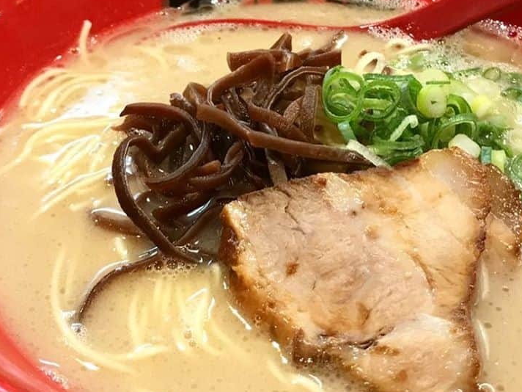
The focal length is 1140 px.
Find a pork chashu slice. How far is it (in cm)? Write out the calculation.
Pixel: (369, 273)
Opposite edges: (222, 220), (469, 306)
Size in the image = √((469 − 222)² + (306 − 220)²) = 262 px
Real size ≈ 6.4 cm
Distance from the camera = focal length × real size / size in the image = 1140 × 6.4 / 262 = 27.8 cm
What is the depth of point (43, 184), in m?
0.314
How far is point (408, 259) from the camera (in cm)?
27.8
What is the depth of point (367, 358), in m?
0.263
